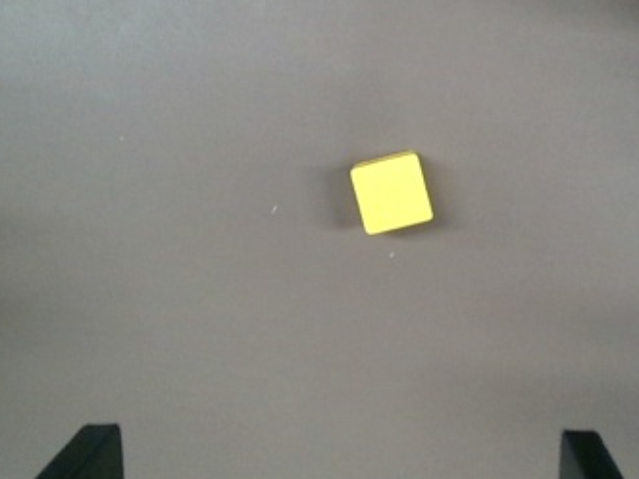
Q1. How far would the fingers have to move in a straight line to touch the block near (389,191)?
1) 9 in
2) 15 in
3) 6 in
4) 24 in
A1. 2

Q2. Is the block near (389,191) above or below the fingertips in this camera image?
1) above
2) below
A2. 1

